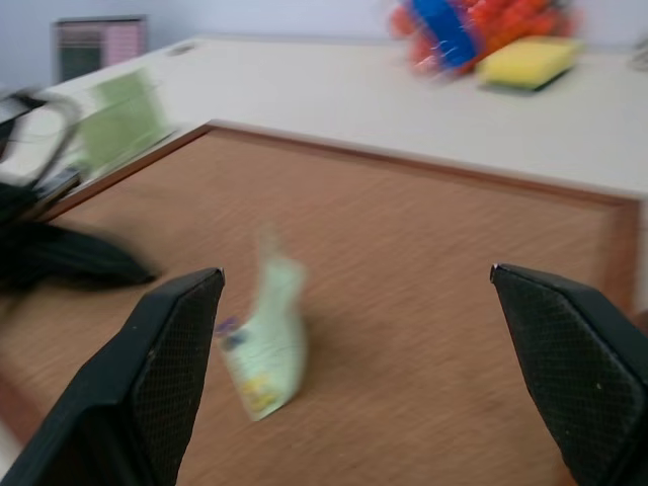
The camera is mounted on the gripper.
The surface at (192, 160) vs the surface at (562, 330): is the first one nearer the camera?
No.

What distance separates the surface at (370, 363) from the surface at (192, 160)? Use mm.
266 millimetres.

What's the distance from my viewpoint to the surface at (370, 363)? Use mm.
177 millimetres.

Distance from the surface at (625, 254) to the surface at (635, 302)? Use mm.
35 millimetres.

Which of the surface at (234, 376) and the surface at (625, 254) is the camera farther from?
The surface at (625, 254).

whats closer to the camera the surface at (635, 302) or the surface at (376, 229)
The surface at (635, 302).

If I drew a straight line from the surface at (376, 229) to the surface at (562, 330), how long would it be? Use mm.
182 millimetres.

